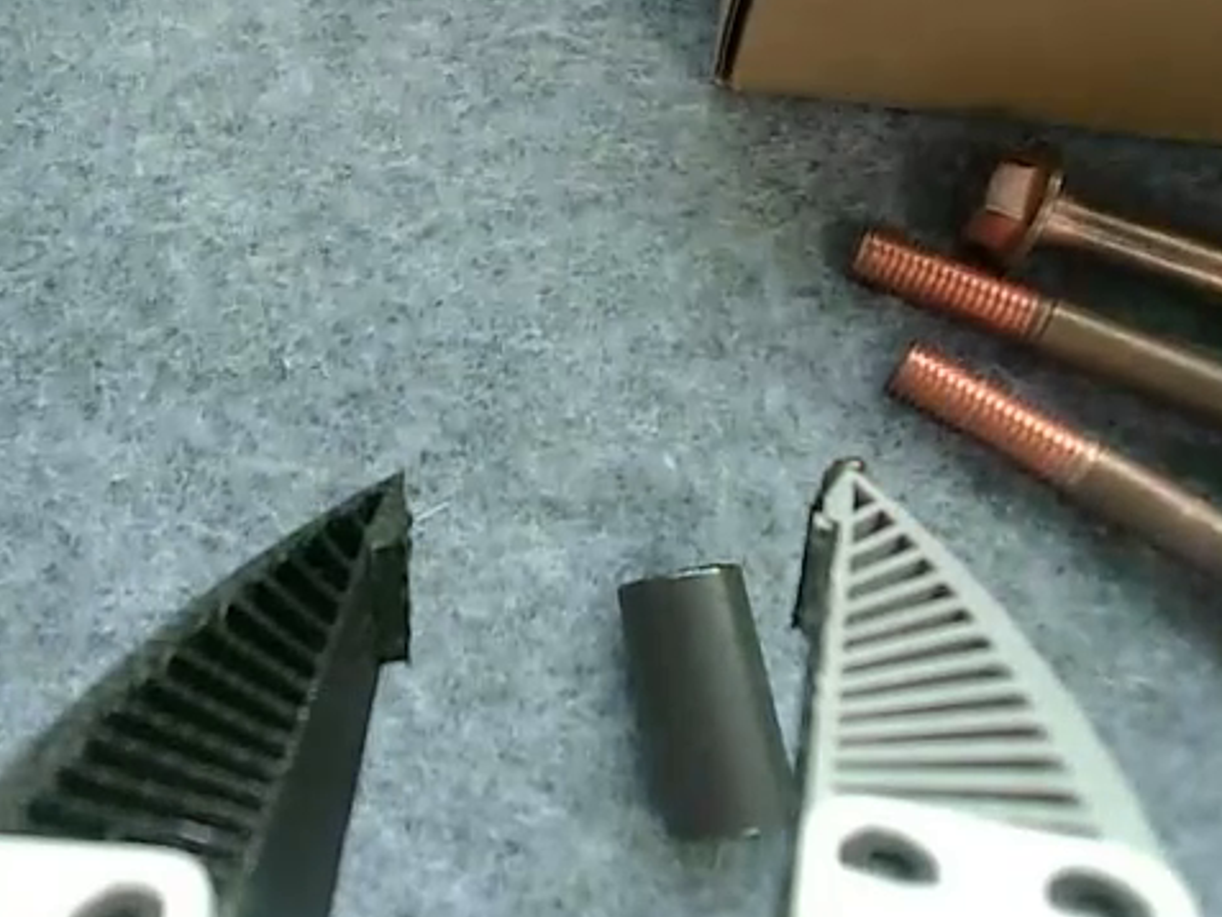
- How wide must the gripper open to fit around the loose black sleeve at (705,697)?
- 1.8 centimetres
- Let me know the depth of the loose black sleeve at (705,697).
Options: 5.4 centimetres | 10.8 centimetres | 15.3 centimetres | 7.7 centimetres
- 15.3 centimetres
